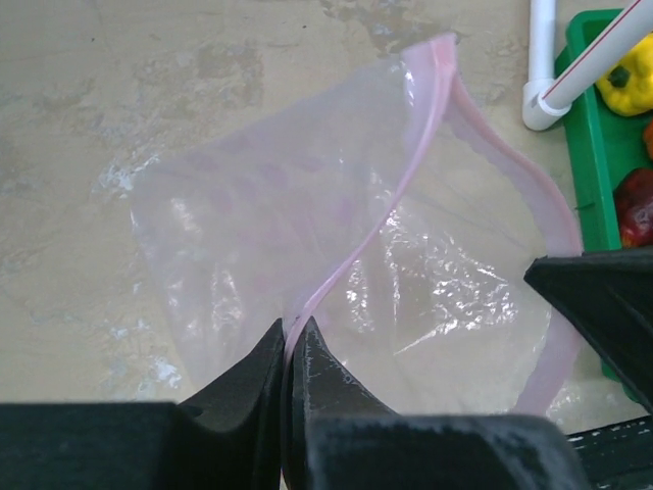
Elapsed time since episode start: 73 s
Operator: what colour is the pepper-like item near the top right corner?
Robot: Yellow
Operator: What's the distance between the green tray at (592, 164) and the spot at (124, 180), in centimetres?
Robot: Close to 46.7 centimetres.
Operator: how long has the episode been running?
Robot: The episode has been running for 73 s.
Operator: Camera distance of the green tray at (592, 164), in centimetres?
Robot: I'd estimate 41.1 centimetres.
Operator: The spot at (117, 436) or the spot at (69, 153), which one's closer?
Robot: The spot at (117, 436) is the nearer one.
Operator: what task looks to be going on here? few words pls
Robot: Opening or handling a plastic bag
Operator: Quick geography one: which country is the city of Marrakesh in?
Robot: Morocco
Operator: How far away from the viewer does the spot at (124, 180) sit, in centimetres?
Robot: Estimated at 46.4 centimetres.
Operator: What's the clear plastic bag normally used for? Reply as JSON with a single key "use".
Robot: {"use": "storing food or small items"}
